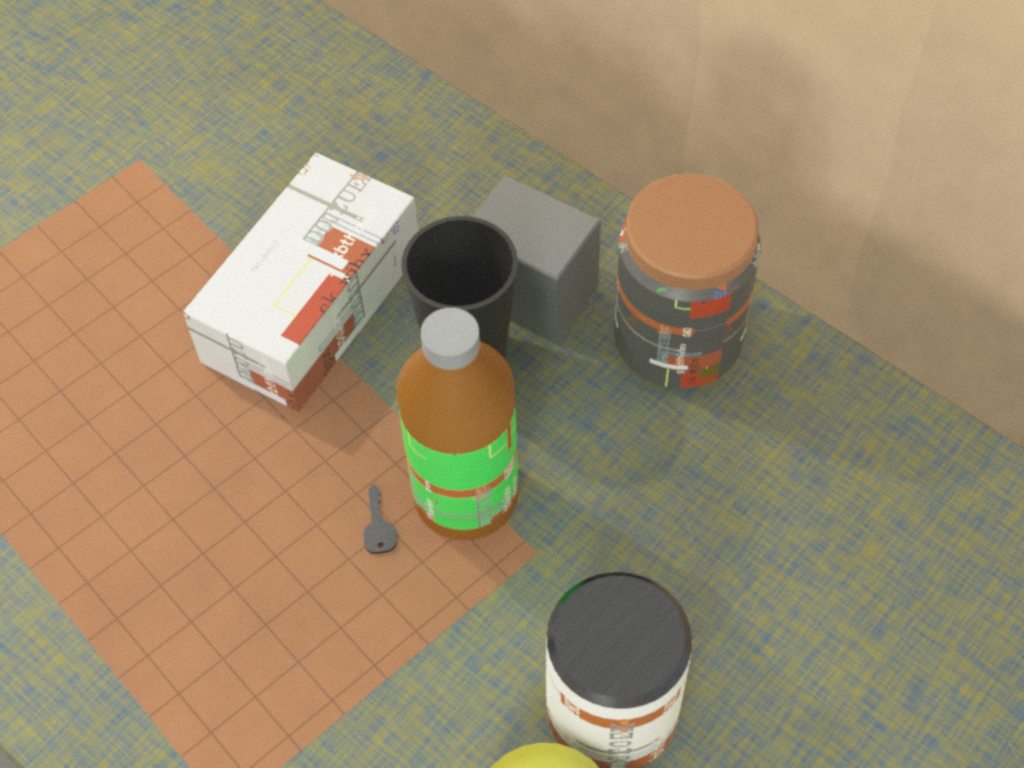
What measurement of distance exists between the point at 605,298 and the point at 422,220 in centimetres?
14.1

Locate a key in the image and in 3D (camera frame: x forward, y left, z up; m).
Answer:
[378, 527], at (0.937, 0.081, -0.087)

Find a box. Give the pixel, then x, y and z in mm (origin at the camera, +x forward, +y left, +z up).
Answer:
(303, 281), at (965, 130, 64)

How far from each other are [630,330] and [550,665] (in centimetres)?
25.1

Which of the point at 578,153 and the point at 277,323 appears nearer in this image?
the point at 277,323

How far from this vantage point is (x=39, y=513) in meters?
0.95

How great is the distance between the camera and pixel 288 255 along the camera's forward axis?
0.98 m

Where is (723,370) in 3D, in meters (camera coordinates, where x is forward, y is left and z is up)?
(0.980, -0.134, 0.009)

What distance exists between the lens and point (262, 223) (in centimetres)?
99.0

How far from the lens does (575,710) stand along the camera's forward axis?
792mm

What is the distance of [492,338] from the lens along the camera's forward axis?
3.088ft

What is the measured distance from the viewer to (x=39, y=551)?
937 millimetres

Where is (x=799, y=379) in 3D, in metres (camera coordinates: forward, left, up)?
(0.990, -0.184, 0.003)

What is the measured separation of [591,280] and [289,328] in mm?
201

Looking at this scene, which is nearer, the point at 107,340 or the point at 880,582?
the point at 880,582

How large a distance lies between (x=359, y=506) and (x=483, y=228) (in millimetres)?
186

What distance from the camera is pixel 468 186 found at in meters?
1.08

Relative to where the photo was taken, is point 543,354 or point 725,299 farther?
point 543,354

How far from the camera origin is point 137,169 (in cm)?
109.2
